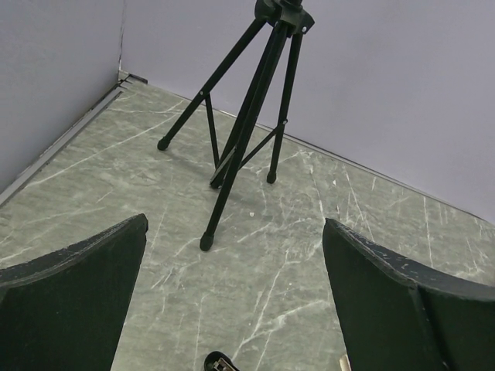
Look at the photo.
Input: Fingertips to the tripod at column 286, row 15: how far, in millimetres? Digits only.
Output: 269
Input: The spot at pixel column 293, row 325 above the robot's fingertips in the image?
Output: no
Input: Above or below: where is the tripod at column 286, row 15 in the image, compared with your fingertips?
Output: above
